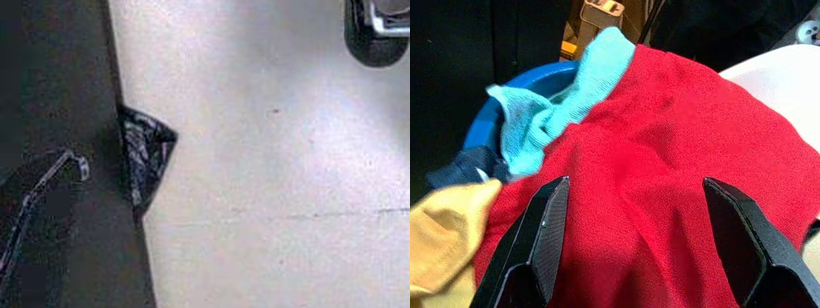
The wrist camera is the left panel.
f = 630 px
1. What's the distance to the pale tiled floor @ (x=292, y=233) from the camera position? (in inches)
roughly 27.8 in
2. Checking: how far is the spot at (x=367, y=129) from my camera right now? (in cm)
roughly 63.5 cm
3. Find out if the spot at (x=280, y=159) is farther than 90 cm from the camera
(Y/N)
N
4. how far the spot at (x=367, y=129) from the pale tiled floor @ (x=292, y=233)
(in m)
roughly 0.150 m
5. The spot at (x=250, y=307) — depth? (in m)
roughly 0.764 m
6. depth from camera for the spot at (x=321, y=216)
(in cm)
roughly 69.0 cm
